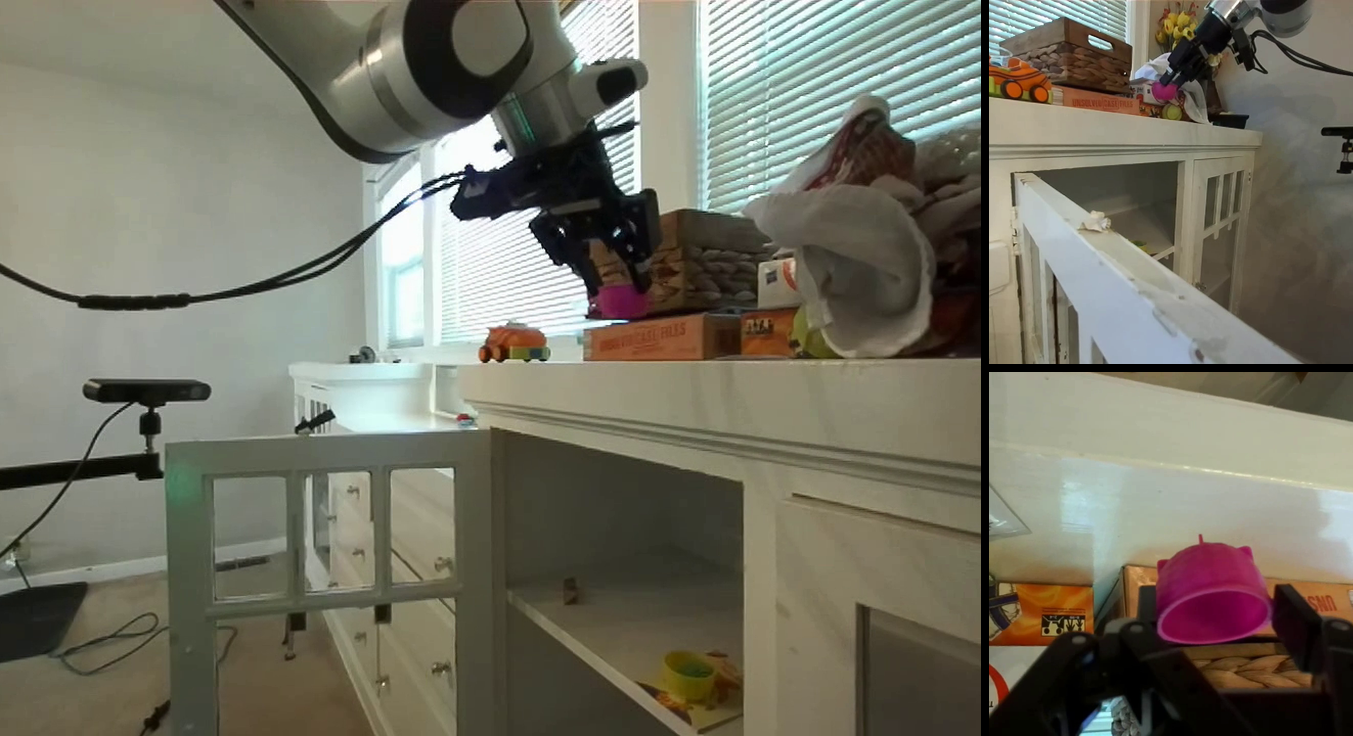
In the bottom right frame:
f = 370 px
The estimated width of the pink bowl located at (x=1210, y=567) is 4.7 cm.
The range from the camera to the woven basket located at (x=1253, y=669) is 27.9 cm.
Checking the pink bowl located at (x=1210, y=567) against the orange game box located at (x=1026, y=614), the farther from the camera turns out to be the orange game box.
